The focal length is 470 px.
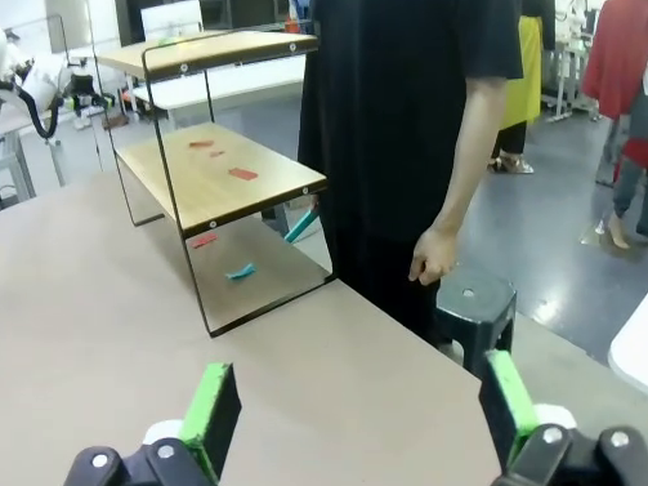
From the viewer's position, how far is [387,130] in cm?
73.8

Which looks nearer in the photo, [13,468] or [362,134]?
[13,468]

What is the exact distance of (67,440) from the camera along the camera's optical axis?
17.40 inches

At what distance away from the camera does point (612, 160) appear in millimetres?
2633

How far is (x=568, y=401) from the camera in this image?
1347 millimetres

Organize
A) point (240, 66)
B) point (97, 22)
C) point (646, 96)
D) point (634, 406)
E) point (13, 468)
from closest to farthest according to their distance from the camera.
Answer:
1. point (13, 468)
2. point (634, 406)
3. point (646, 96)
4. point (240, 66)
5. point (97, 22)

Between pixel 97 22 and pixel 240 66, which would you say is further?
pixel 97 22

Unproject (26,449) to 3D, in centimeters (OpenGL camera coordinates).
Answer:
(-35.0, -24.1, -42.5)

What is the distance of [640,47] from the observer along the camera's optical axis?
63.47 inches

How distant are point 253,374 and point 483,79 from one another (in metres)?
0.533

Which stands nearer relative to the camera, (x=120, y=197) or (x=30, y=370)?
(x=30, y=370)

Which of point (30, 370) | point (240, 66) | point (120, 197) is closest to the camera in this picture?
point (30, 370)

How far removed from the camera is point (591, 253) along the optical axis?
6.900ft

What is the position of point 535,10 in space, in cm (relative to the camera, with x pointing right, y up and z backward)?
(131.9, 146.0, -244.5)

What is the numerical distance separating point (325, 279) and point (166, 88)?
1858 mm

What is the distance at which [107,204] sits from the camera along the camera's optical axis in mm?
975

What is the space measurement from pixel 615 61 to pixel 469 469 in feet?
6.869

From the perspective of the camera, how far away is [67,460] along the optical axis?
0.417 m

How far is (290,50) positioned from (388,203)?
0.381m

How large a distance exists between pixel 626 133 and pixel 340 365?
243.9 cm

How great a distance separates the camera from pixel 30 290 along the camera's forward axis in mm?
702

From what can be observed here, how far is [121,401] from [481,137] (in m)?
0.640

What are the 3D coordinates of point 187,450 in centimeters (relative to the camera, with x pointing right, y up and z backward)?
(-3.3, -5.0, -10.0)
